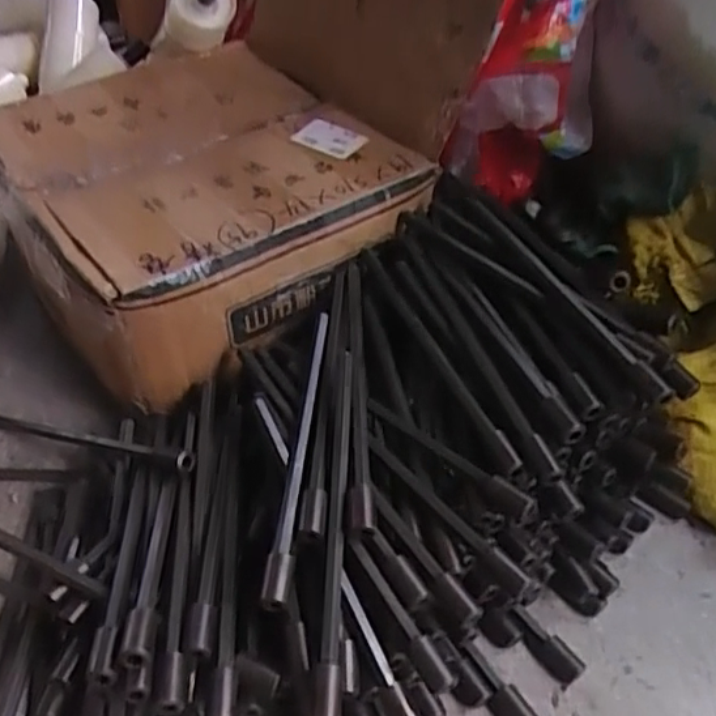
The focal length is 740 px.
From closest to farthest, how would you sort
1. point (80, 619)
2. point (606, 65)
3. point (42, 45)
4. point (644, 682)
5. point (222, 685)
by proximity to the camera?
1. point (222, 685)
2. point (80, 619)
3. point (644, 682)
4. point (606, 65)
5. point (42, 45)

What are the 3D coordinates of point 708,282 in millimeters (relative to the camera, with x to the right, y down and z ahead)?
(321, -69, 679)

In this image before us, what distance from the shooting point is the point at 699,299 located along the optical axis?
2.165 feet

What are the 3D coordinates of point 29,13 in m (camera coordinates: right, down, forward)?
(-0.415, -0.435, 0.938)

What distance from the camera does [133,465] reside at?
0.545m

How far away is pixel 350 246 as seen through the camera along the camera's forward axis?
605 mm

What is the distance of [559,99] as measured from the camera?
64.4cm

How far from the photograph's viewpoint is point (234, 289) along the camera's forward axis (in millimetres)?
552

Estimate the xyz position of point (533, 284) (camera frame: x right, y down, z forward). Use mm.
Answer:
(132, -56, 558)

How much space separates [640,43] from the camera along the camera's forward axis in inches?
29.10

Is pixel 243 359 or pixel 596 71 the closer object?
pixel 243 359

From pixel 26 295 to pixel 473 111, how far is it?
17.79 inches

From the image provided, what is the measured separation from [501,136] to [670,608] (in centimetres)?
43.3

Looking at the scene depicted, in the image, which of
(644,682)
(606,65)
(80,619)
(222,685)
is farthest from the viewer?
(606,65)

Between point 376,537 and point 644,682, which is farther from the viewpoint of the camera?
point 644,682

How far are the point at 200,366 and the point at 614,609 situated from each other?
1.217ft

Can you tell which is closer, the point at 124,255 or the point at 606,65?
the point at 124,255

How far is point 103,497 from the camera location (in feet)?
1.864

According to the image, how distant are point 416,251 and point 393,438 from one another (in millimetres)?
166

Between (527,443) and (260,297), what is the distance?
22.8 centimetres

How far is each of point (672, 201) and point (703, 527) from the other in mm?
287

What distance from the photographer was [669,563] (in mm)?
598

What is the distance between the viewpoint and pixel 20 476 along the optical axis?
610 mm
